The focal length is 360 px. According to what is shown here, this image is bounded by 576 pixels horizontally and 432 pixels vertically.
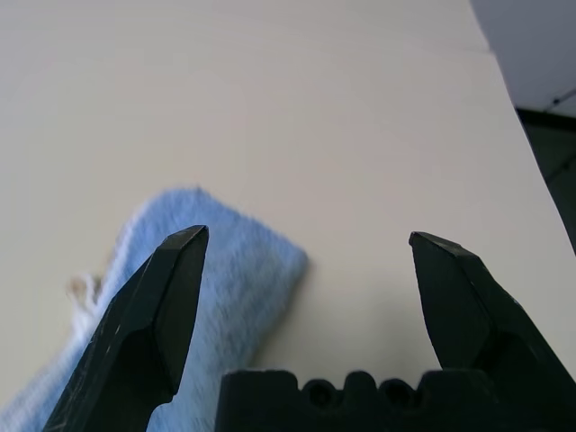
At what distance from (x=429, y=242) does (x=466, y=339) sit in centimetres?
3.5

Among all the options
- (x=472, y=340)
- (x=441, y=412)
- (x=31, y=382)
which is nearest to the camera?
(x=441, y=412)

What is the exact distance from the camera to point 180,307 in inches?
3.83

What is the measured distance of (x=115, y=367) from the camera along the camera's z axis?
69 millimetres

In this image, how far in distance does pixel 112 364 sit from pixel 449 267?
0.293ft

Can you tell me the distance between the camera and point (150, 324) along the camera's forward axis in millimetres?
77

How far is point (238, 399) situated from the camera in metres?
0.060

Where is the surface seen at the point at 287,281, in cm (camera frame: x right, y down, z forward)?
(0.3, 3.7, 20.3)

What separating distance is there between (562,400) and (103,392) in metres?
0.086

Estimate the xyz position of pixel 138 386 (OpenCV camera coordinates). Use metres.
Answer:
(-0.032, 0.037, 0.077)

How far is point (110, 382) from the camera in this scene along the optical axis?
66 millimetres

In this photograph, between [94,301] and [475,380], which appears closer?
[475,380]

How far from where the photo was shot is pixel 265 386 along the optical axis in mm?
62

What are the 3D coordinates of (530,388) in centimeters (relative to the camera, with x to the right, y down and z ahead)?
(5.1, 3.6, 7.3)

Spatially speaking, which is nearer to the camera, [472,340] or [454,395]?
[454,395]

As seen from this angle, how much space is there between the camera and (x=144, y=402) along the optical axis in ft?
0.261

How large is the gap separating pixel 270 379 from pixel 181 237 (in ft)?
0.201

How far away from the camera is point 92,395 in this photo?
0.206ft

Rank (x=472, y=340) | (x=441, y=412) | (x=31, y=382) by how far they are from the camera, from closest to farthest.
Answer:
1. (x=441, y=412)
2. (x=472, y=340)
3. (x=31, y=382)

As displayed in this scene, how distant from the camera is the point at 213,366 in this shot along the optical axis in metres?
0.167

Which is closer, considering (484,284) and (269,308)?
(484,284)
